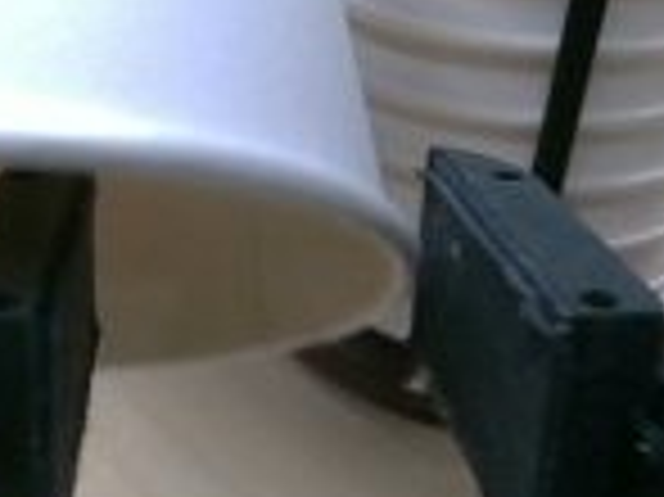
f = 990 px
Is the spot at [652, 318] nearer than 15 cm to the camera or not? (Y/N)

Y.

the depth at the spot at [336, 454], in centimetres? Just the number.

21.5

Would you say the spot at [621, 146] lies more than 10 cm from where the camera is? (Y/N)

Y.

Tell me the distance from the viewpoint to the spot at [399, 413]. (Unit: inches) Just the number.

9.0

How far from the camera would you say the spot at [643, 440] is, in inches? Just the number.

3.2

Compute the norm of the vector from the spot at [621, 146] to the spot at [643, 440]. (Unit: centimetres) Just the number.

13.0

